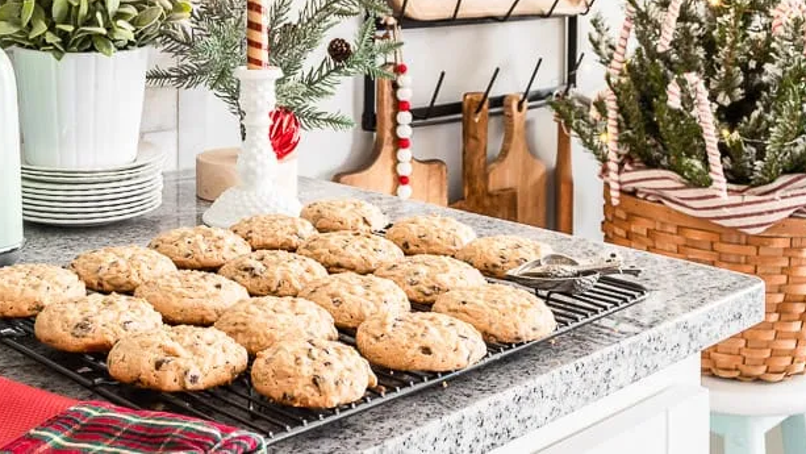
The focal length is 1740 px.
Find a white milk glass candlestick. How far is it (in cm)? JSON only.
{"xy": [254, 158], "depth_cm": 201.0}
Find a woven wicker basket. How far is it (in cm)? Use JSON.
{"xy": [764, 257], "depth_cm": 240.7}
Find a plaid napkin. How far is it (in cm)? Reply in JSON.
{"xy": [132, 434], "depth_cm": 143.7}
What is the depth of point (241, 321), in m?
1.610
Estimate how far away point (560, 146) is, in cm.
305.1
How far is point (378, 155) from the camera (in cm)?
270.2
